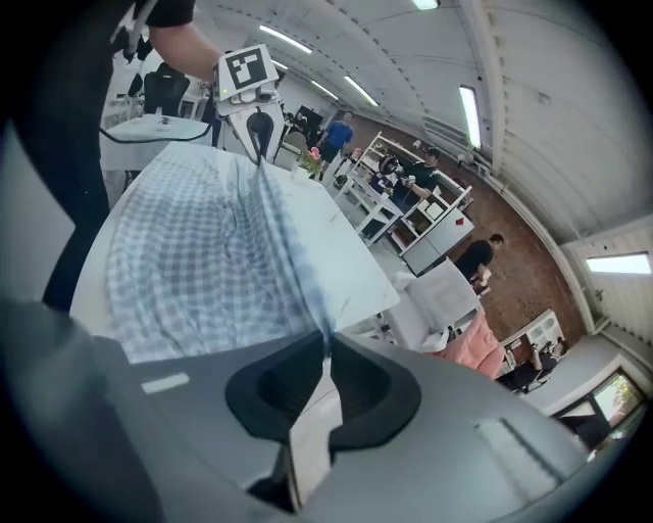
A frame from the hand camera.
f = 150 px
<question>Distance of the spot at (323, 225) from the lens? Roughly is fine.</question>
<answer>I'd estimate 492 mm.</answer>
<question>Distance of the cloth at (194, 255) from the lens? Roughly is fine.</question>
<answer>I'd estimate 189 mm.</answer>
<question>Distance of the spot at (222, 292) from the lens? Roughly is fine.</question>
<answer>I'd estimate 189 mm.</answer>
